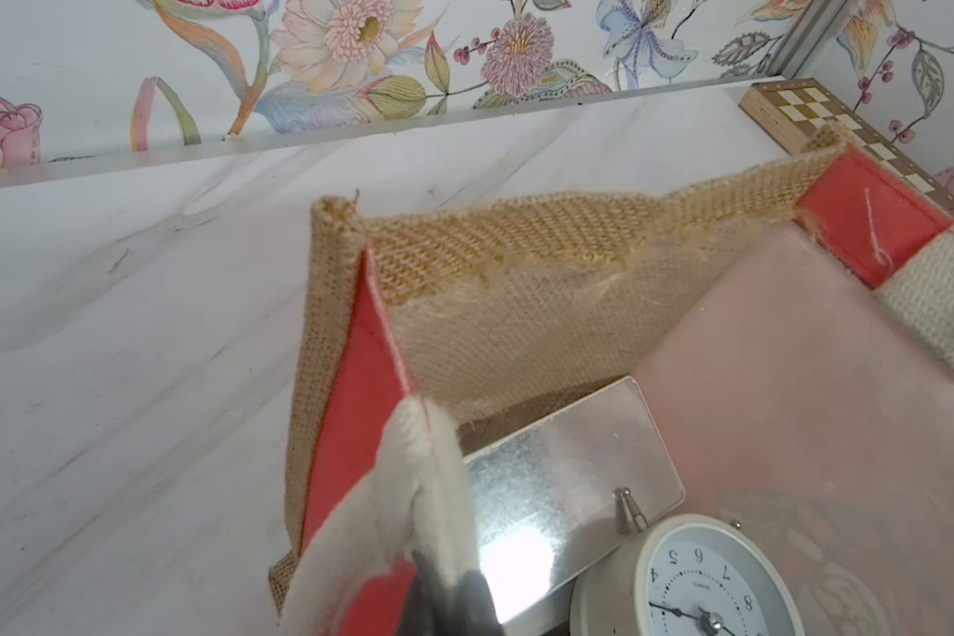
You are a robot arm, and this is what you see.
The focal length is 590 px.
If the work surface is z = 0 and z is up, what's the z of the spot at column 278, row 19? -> 7.7 cm
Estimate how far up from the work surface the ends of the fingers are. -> 22.3 cm
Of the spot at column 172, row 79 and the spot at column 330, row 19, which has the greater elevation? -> The spot at column 330, row 19
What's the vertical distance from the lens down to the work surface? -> 32.5 cm
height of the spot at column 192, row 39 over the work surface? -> 6.5 cm
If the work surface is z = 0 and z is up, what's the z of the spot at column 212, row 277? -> 0.0 cm
